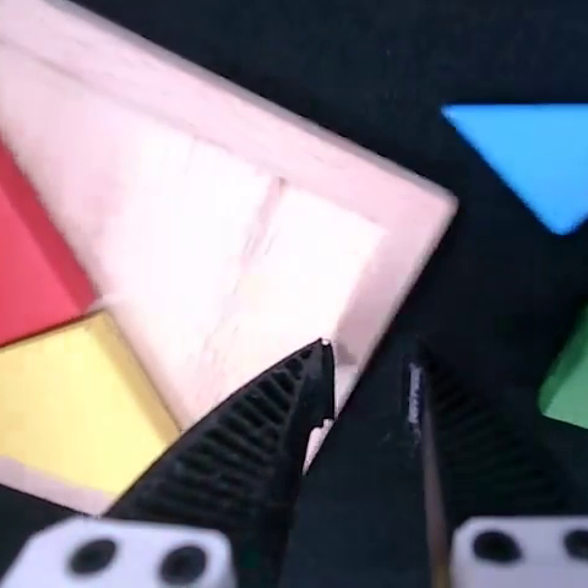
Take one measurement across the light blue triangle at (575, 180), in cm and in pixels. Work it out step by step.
Actual size ≈ 2.3 cm
Endpoints: (575, 105), (576, 226)
Apparent size = sqrt((576 - 575)^2 + (226 - 105)^2) = 121 px
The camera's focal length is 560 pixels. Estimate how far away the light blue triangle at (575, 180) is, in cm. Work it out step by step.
Distance = focal length * actual size / apparent size = 560 * 2.3 / 121 = 10.6 cm
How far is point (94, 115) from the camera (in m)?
0.11
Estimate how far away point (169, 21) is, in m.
0.11
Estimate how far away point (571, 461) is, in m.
0.15
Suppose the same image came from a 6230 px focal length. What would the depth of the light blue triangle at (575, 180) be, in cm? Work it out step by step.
Distance = focal length * actual size / apparent size = 6230 * 2.3 / 121 = 118.4 cm
